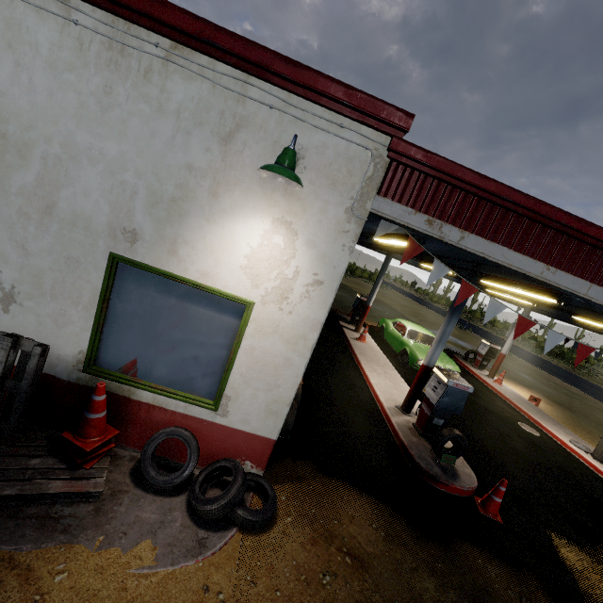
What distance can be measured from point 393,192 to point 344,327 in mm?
10833

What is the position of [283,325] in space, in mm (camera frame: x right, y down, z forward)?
(-229, 299, 3754)

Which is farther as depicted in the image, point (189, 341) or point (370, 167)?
point (189, 341)

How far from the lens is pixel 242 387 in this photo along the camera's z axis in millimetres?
3932

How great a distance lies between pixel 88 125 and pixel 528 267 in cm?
524

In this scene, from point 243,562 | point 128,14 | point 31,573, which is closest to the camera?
point 31,573

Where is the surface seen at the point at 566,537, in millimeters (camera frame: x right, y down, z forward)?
(5034, 4480, 5723)

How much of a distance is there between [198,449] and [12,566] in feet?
5.77

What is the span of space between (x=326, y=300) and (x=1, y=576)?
12.6ft

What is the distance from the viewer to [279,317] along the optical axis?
373 centimetres

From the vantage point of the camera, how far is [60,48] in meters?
2.98

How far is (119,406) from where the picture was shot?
12.9 ft

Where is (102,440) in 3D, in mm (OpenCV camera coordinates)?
(-2355, 1642, 3562)

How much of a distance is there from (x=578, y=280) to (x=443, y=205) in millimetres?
2019

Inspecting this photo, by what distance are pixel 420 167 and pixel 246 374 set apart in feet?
10.5

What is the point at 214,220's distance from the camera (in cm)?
342

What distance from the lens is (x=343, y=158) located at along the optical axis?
3328 millimetres

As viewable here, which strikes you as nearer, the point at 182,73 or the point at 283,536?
the point at 182,73

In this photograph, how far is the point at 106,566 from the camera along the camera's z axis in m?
2.83

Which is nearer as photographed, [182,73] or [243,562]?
[182,73]

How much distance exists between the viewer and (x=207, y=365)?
3893 millimetres

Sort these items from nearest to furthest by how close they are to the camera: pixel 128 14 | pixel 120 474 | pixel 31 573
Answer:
pixel 31 573, pixel 128 14, pixel 120 474

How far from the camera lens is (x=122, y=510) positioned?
3346 millimetres
